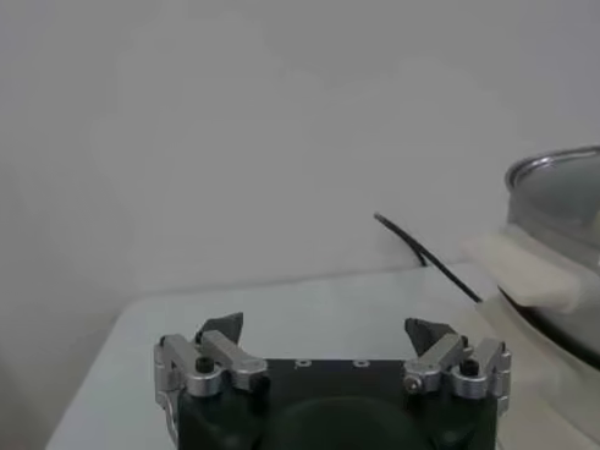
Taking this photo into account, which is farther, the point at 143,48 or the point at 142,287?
the point at 142,287

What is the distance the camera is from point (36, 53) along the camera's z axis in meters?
0.466

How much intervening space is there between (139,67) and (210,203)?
18.7 centimetres

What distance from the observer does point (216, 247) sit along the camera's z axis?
0.570 m

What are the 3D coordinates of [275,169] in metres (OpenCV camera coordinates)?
(-0.033, -0.074, 0.542)

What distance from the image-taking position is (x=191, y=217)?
552 mm

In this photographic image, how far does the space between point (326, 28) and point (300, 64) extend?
0.052 meters

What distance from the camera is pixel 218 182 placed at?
540mm

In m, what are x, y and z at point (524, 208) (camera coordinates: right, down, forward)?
(0.146, -0.011, 0.259)

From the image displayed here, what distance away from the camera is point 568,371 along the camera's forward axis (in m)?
0.236

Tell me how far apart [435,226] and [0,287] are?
2.050 ft

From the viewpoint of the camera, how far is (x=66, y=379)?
0.613m

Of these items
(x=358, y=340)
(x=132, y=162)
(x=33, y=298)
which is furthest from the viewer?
(x=33, y=298)

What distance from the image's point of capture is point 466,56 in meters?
0.511

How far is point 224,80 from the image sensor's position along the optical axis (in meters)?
0.498

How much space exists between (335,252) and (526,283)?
378 mm

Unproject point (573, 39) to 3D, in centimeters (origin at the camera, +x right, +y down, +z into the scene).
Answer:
(35.4, -23.9, 51.2)

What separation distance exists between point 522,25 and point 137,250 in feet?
1.918

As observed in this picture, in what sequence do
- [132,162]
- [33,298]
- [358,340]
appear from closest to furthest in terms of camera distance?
1. [358,340]
2. [132,162]
3. [33,298]

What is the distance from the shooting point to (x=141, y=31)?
18.51 inches

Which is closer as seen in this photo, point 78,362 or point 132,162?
point 132,162

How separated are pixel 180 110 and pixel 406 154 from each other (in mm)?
305
